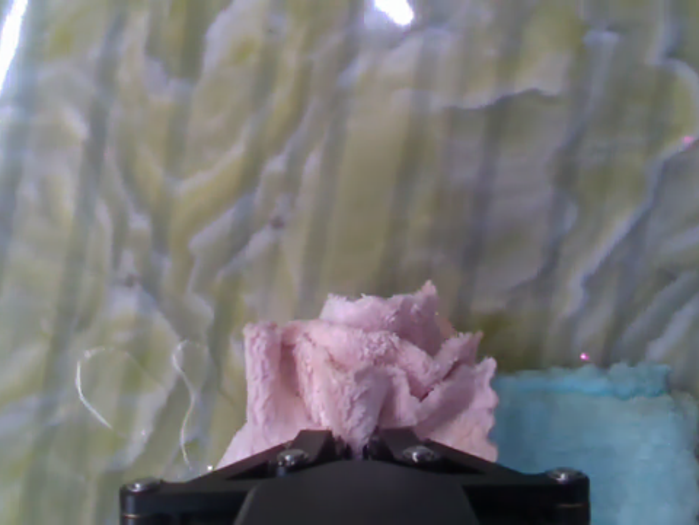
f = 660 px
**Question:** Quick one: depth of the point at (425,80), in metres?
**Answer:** 0.332

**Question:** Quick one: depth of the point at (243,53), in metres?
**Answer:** 0.334

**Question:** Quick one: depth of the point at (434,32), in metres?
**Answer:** 0.330

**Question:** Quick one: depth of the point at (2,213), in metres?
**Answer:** 0.342

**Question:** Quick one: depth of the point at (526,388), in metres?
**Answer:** 0.324

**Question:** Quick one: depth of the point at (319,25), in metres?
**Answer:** 0.332

